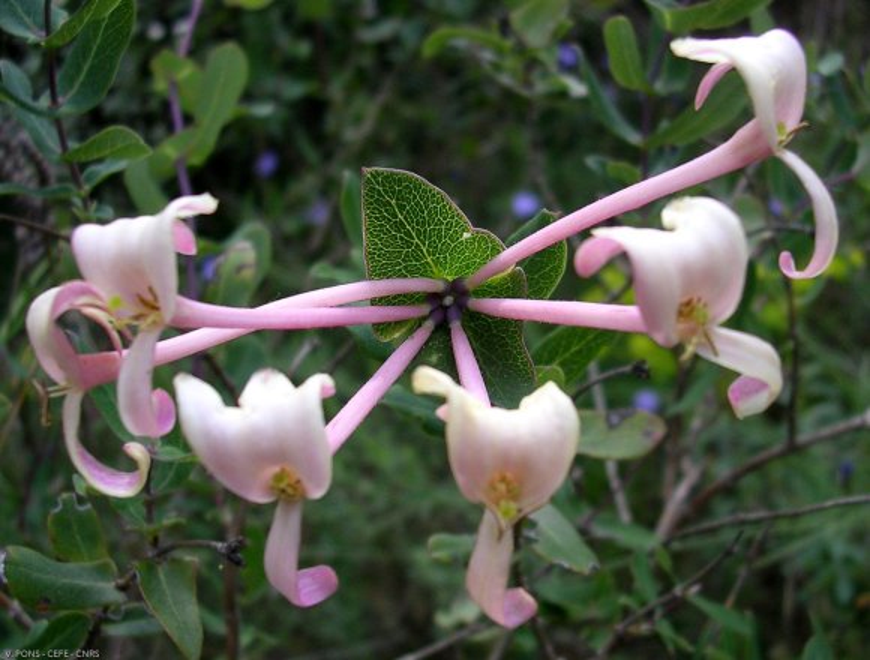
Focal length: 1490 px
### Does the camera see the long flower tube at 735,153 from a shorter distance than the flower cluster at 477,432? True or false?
false

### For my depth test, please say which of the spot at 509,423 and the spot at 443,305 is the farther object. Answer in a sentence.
As for the spot at 509,423 and the spot at 443,305, the farther away is the spot at 443,305.

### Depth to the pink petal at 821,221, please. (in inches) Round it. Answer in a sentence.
From where the picture was taken, the pink petal at 821,221 is about 6 in away.

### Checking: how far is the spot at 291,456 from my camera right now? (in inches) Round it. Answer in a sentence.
The range from the camera to the spot at 291,456 is 5 in.

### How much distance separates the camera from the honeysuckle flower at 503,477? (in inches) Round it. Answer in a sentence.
From the viewpoint of this photo, the honeysuckle flower at 503,477 is 5 in away.

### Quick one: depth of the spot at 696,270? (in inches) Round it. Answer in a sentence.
From the viewpoint of this photo, the spot at 696,270 is 5 in away.

